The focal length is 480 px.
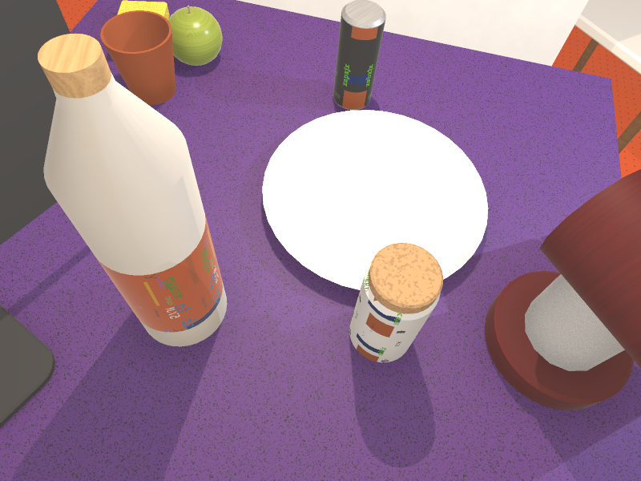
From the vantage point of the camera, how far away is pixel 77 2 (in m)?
1.852

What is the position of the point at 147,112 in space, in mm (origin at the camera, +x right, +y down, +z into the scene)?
(-102, -75, 283)

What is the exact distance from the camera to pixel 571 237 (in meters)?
0.357

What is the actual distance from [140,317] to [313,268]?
178 mm

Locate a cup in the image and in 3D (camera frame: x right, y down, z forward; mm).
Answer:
[144,66], at (-215, -213, 589)

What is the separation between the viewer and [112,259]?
332mm

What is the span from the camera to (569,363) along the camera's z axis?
1.456ft

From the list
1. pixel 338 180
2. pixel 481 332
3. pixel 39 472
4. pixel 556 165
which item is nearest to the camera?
pixel 39 472

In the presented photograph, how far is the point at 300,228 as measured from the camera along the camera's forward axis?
549mm

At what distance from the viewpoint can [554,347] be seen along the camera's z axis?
44.0cm

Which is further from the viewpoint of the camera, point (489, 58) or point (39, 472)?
point (489, 58)

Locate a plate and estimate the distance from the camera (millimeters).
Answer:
(372, 194), 590 millimeters

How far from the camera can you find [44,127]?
1.304 feet

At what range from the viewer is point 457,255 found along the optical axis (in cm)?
53.4

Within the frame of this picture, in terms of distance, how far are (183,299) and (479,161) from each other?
42.7 centimetres

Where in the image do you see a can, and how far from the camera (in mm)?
[357,53], 586 mm

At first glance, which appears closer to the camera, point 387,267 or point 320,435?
point 387,267

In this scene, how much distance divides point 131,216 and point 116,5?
2.059ft

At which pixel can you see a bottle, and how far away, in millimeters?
[131, 194], 281 millimeters

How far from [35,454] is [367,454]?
11.58 inches

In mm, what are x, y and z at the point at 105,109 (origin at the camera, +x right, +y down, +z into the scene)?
(-115, -70, 256)
